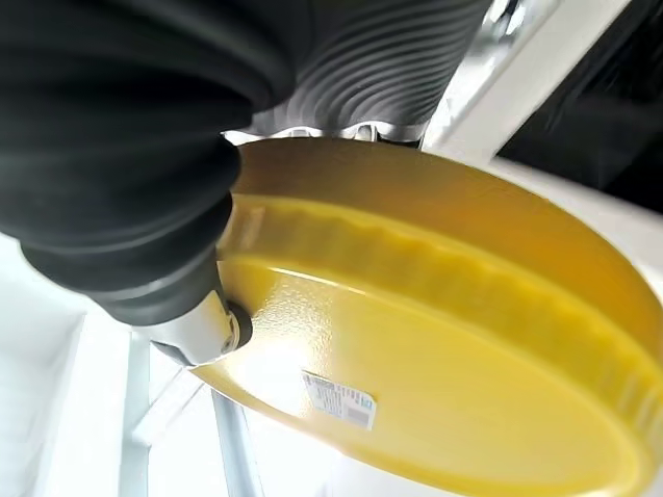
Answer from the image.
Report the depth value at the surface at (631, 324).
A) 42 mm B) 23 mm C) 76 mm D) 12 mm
C
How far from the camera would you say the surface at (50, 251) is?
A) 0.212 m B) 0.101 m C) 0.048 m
C
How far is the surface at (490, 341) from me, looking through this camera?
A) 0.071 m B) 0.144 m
A
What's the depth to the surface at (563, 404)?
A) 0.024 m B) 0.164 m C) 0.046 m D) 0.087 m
D
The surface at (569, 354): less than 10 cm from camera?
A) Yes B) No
A
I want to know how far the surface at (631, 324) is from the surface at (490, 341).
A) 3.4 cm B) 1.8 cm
A
